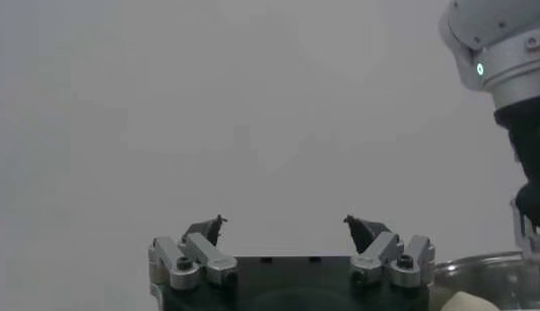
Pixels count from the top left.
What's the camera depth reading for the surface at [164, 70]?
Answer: approximately 60.9 cm
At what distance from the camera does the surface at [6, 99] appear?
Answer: approximately 57.7 cm
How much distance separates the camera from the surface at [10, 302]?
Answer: approximately 58.0 cm
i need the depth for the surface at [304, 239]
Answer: approximately 64.0 cm
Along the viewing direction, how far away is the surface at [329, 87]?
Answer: approximately 64.7 cm
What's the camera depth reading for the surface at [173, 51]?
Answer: approximately 60.9 cm
